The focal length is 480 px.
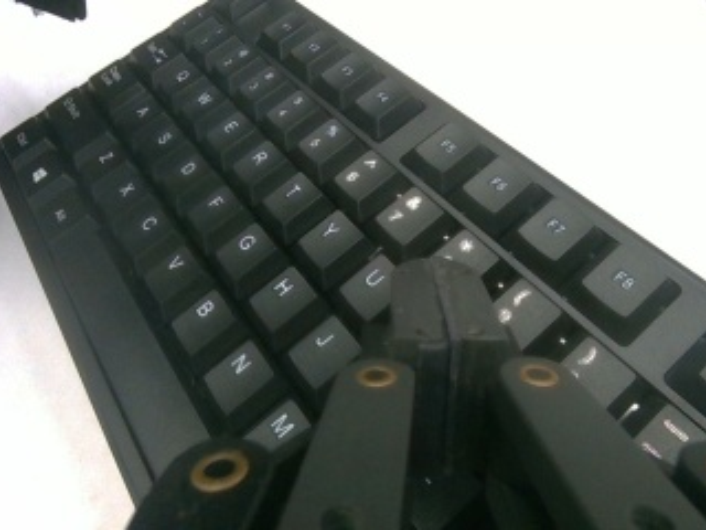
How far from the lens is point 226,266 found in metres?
0.130

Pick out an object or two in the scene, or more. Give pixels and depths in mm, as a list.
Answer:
- keyboard (252,208): 144 mm

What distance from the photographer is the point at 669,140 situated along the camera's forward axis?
14.2cm

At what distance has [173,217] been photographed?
15.0cm

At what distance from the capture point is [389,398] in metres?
0.063

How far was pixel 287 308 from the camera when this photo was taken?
0.393 ft

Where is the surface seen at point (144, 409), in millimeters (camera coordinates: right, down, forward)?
(-50, 35, 119)

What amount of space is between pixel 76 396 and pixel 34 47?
19.3 cm

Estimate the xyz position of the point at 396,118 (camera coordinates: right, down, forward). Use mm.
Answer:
(13, -44, 142)

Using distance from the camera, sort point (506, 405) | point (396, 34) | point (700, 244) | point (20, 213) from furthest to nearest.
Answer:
point (396, 34) > point (20, 213) > point (700, 244) > point (506, 405)

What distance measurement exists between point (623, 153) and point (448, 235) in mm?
69

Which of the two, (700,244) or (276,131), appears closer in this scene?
(700,244)

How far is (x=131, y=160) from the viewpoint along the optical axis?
0.167m

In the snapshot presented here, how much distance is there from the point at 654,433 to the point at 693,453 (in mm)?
39

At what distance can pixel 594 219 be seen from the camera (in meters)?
0.112

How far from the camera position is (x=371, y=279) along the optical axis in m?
0.117

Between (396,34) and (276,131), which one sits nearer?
(276,131)
